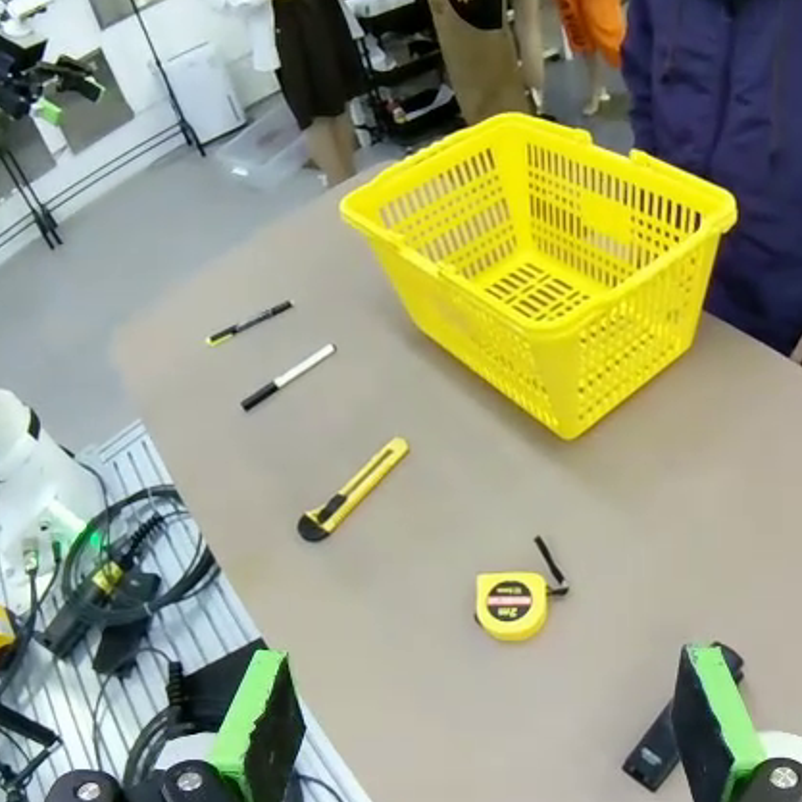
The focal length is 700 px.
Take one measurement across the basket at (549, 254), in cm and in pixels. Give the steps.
Physical size ≈ 27.5 cm
Edges: (455, 354), (609, 152)
Size in pixels = √((609 − 455)² + (354 − 152)²) = 254 px
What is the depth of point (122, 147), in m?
3.643
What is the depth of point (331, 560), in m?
0.661
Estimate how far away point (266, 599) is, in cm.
64.8
